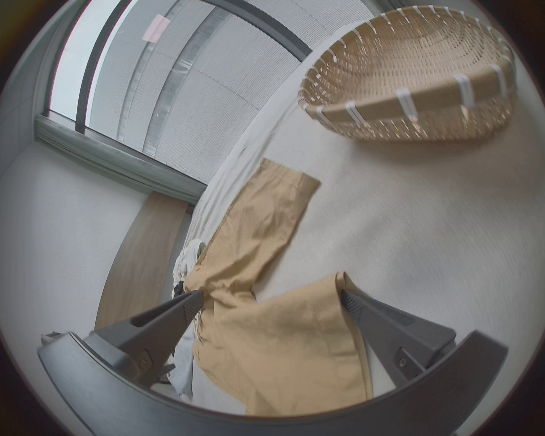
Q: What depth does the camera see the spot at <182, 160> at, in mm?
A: 1150
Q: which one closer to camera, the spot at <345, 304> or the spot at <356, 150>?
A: spot at <345, 304>
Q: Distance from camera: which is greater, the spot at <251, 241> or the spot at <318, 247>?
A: spot at <251, 241>
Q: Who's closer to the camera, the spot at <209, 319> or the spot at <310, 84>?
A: spot at <310, 84>
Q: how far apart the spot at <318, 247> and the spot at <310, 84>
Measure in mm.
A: 219
